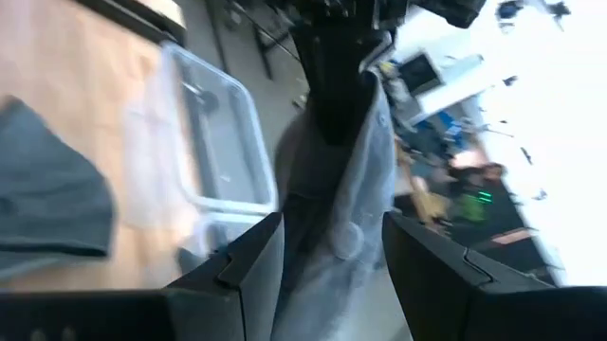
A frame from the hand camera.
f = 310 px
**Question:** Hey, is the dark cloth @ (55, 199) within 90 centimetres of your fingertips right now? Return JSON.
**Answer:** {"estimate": true}

